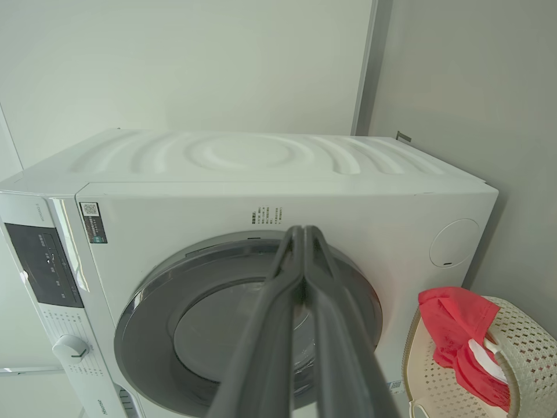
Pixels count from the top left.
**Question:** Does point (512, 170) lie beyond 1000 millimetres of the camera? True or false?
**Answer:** false

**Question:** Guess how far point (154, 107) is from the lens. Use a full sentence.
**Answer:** Point (154, 107) lies at roughly 843 millimetres from the camera.

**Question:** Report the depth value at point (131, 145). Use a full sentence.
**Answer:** In this image, the depth of point (131, 145) is roughly 602 millimetres.

